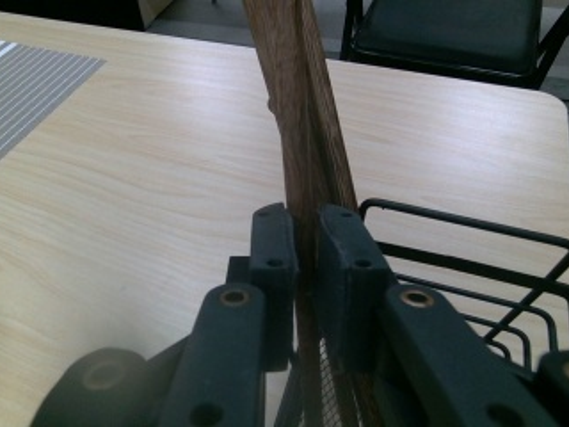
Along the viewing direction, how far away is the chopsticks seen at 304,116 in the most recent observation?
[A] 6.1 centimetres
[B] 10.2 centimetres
[B] 10.2 centimetres
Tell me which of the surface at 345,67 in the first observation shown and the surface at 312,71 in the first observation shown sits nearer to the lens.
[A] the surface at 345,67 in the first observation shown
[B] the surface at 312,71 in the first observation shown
[B] the surface at 312,71 in the first observation shown
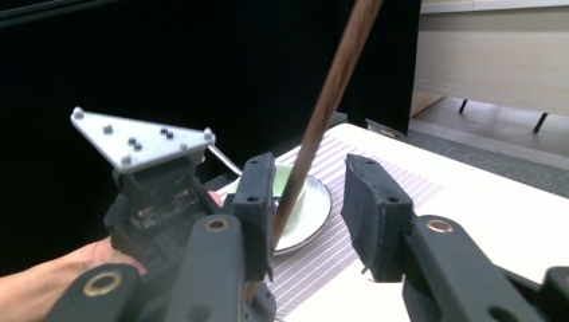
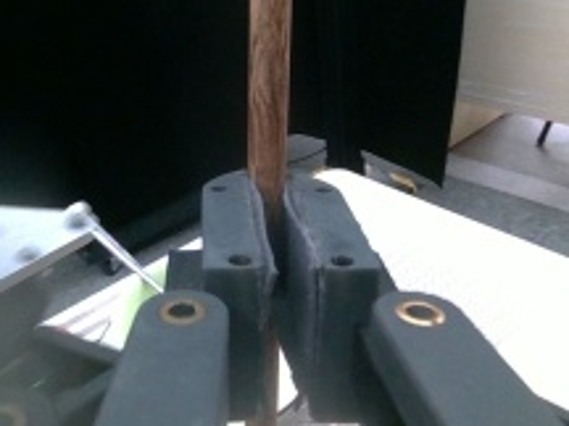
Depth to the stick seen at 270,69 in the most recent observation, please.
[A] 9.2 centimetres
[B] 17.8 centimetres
[A] 9.2 centimetres
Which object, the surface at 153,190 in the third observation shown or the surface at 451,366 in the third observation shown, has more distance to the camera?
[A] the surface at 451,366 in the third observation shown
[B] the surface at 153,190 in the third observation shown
[B] the surface at 153,190 in the third observation shown
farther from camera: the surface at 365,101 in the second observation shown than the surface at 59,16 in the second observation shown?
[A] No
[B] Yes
[B] Yes
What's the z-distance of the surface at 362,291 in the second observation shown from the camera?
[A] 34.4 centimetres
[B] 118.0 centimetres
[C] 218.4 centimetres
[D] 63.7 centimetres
[A] 34.4 centimetres
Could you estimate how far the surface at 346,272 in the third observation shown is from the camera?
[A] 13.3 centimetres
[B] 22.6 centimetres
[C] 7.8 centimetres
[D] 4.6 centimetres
[C] 7.8 centimetres
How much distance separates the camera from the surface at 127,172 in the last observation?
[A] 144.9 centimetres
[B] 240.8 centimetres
[A] 144.9 centimetres
